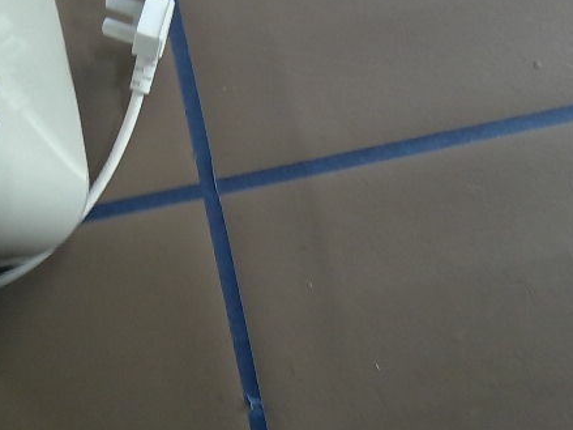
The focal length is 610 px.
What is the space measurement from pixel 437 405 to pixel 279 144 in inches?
7.06

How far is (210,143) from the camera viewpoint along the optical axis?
1.181 feet

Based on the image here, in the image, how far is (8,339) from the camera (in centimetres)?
34.6

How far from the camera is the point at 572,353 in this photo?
1.194 feet

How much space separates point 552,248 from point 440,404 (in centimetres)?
11.2

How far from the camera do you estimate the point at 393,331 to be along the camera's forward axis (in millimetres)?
359

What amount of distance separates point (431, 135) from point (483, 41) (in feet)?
0.207

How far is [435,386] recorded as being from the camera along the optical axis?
1.177 feet

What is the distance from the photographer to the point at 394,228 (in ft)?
1.191

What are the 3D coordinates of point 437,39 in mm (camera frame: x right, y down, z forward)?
(89, -103, 370)

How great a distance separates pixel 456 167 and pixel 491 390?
0.132 m

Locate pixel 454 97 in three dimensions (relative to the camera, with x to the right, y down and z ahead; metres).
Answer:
(0.098, -0.069, 0.369)

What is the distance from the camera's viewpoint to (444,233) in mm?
364

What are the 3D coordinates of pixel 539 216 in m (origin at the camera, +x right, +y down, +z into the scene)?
(0.148, 0.001, 0.368)

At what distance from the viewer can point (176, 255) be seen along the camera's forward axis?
0.355 m

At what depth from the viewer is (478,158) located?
368mm

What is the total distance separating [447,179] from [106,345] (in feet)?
0.733

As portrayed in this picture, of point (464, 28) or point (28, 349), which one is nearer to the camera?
point (28, 349)

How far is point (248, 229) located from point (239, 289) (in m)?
0.036
